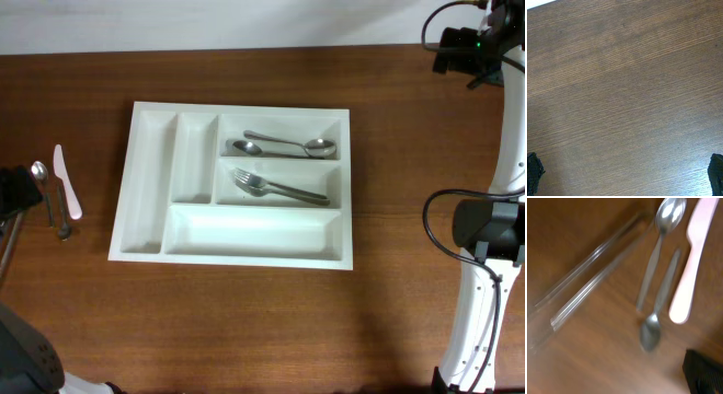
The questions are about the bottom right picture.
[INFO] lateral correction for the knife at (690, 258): right
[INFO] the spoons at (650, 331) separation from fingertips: 15.1 centimetres
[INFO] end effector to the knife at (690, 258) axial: 14.4 centimetres
